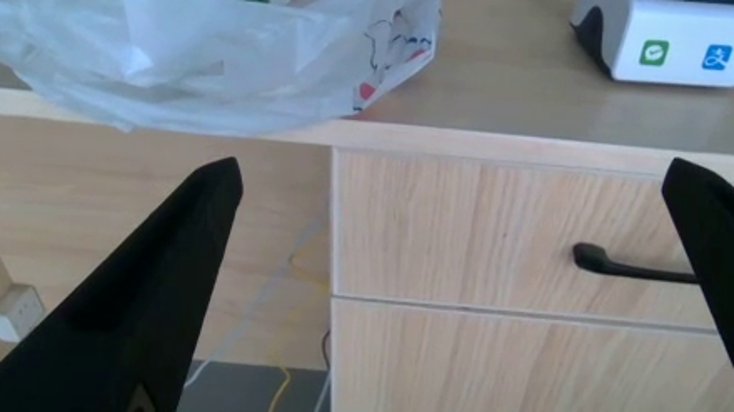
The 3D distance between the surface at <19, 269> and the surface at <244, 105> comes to 110 centimetres.
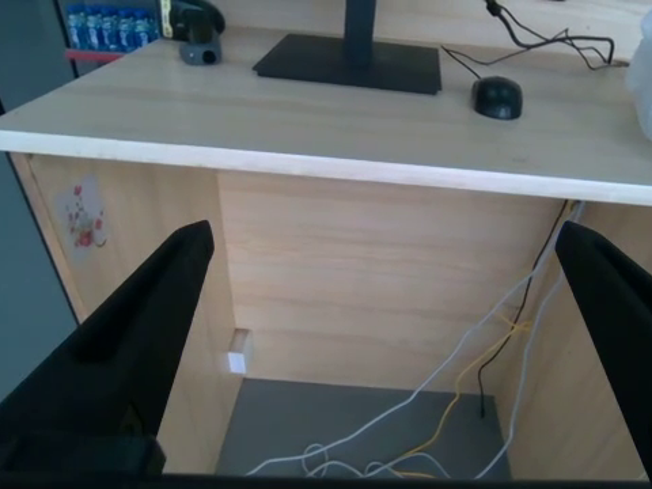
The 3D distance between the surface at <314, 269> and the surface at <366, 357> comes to 32 centimetres.
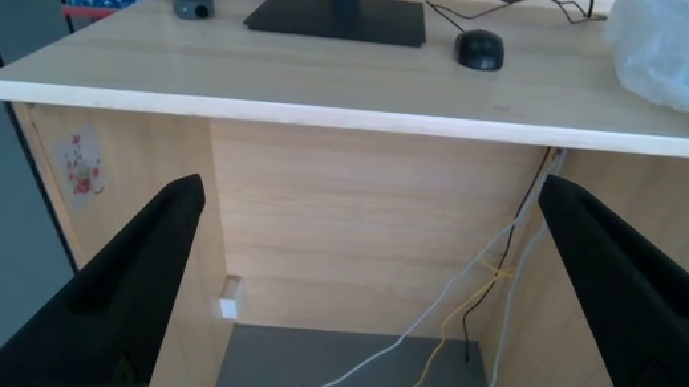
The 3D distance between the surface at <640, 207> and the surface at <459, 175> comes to 34 centimetres.
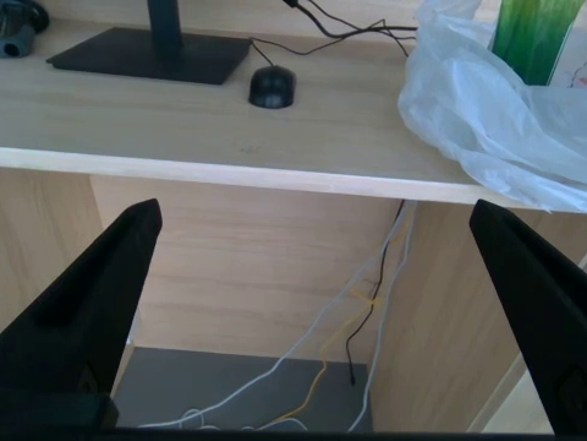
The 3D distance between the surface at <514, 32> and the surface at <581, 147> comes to 14 centimetres.
